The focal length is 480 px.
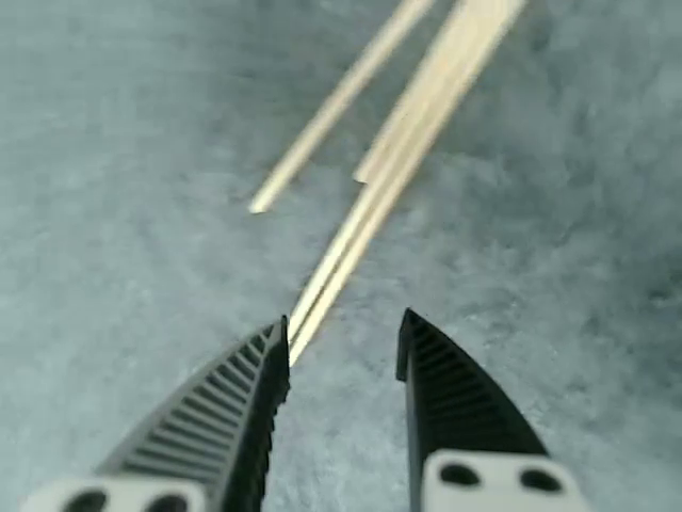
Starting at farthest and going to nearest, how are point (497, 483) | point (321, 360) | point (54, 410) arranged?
1. point (54, 410)
2. point (321, 360)
3. point (497, 483)

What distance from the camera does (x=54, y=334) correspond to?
0.326m

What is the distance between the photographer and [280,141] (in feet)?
0.801

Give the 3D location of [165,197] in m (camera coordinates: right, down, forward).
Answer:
(-0.098, -0.033, 0.275)

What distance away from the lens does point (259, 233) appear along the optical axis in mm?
256

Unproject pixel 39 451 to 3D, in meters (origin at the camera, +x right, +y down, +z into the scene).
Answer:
(-0.220, 0.144, 0.355)

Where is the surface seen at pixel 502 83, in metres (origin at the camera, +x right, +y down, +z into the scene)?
(0.069, -0.073, 0.204)

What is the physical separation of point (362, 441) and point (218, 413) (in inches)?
6.88

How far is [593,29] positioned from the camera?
191mm

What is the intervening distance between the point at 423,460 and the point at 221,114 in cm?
21.5

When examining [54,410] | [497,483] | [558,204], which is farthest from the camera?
[54,410]

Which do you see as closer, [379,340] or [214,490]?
[214,490]

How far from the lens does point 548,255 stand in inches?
8.19

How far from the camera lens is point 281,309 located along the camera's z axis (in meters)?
0.259

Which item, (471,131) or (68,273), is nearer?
(471,131)

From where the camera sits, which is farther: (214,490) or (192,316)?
(192,316)

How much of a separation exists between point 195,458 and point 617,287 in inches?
7.32

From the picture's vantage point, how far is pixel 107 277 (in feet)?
0.987

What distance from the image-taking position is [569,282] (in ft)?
0.679

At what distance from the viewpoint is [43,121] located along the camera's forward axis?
299mm

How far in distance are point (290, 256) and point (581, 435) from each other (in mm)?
160

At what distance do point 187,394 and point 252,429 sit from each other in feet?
0.050

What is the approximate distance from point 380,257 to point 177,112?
0.137 m
